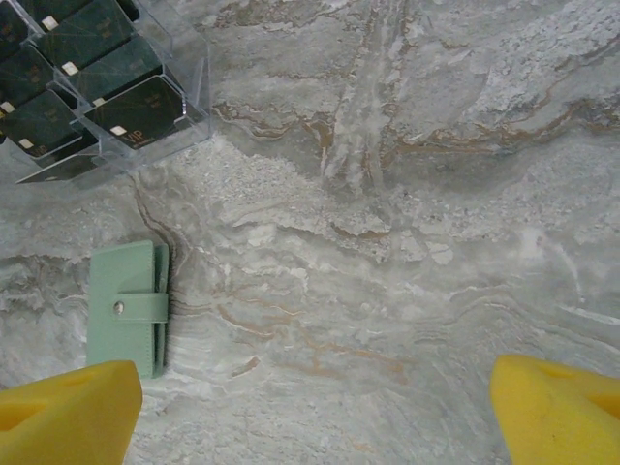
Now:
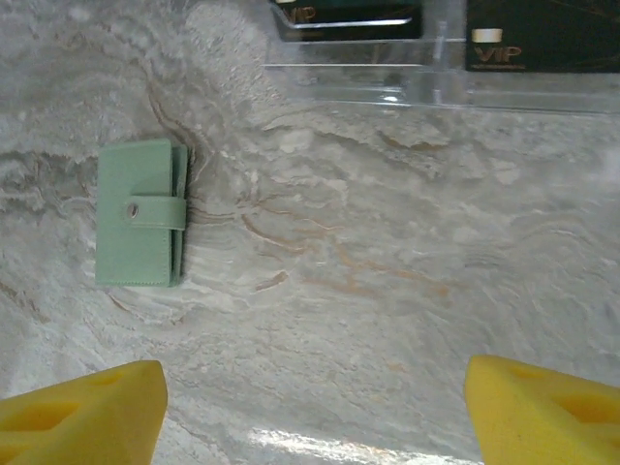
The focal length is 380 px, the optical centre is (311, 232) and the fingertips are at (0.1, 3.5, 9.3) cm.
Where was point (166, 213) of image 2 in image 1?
[149, 309]
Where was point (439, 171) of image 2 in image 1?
[384, 256]
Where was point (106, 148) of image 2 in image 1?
[97, 251]
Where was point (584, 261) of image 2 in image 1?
[518, 331]
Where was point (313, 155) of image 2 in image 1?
[276, 247]
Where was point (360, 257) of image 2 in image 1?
[323, 339]
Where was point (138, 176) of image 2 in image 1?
[124, 276]
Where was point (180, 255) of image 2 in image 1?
[163, 346]
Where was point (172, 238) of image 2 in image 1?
[155, 331]
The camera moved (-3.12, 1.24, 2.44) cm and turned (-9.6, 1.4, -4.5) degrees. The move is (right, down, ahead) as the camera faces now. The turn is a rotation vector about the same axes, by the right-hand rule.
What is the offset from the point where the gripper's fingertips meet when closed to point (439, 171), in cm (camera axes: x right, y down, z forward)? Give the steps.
Match in image 1: (384, 256)
Lens distortion: small
With the camera's turn undone = (384, 256) rotated by (9.6, -1.4, 4.5) degrees = (375, 198)
Parallax in x = 375 - 439 = -64 px
Pixels from centre = 375 - 311 = 64 px
Depth = (focal length * move right - pixels from centre * move ahead) / parallax = (380 * (-3.12) - 64 * 2.44) / (-64) = (-1185.6 - 156.16) / (-64) = -1341.76 / (-64) = 21.0 cm
Right of the camera = (x - centre x) * depth / focal length = (439 - 311) * 21.0 / 380 = 7.1 cm
Down from the camera = (y - centre y) * depth / focal length = (171 - 232) * 21.0 / 380 = -3.4 cm
Offset = (right, down, depth) - fingertips = (7.1, -3.4, 21.0) - (0.1, 3.5, 9.3) = (7.0, -6.9, 11.7) cm
Between the fingers? no
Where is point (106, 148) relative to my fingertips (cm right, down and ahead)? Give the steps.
Match in image 1: (97, 251)
Lens distortion: small
With the camera's turn undone = (97, 251) rotated by (9.6, -1.4, 4.5) degrees = (84, 169)
Parallax in x = 84 - 106 = -22 px
Pixels from centre = 84 - 311 = -227 px
Depth = (focal length * move right - pixels from centre * move ahead) / parallax = (380 * (-3.12) - (-227) * 2.44) / (-22) = (-1185.6 - (-553.88)) / (-22) = -631.72 / (-22) = 28.7 cm
Right of the camera ~ -15.7 cm
Down from the camera ~ -6.5 cm
Offset = (right, down, depth) - fingertips = (-15.7, -6.5, 28.7) - (0.1, 3.5, 9.3) = (-15.8, -10.0, 19.4) cm
Between the fingers? no
